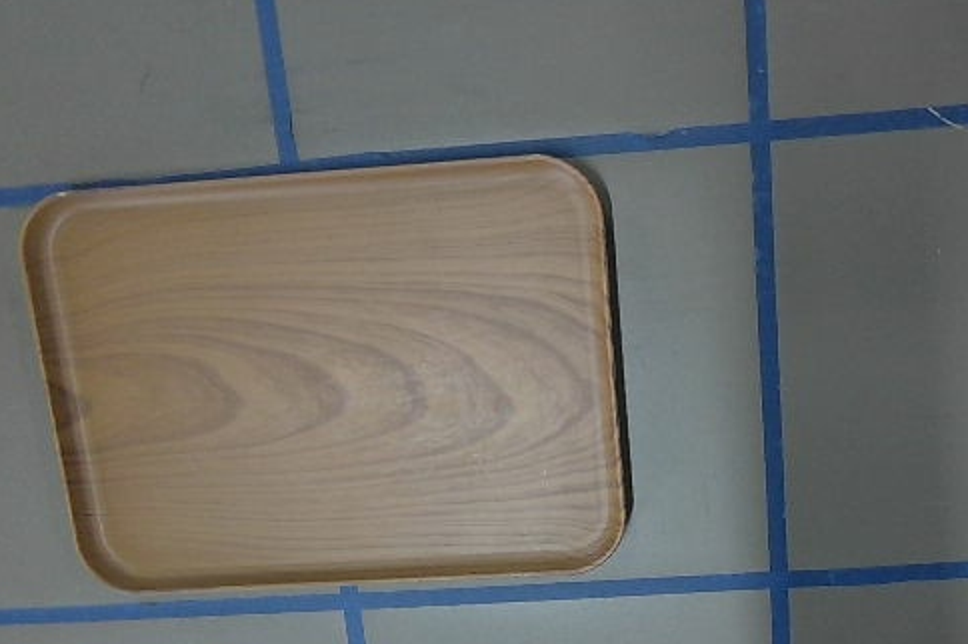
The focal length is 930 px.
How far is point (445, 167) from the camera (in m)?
0.479
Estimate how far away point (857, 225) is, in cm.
47.5
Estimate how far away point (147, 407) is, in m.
0.514
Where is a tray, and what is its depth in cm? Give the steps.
Pixel: (321, 375)
Edge pixels: (51, 401), (615, 358)
Apparent size = sqrt((615 - 51)^2 + (401 - 358)^2) = 566 px
Actual size: about 31.6 cm
Distance from the camera = focal length * actual size / apparent size = 930 * 31.6 / 566 = 51.9 cm
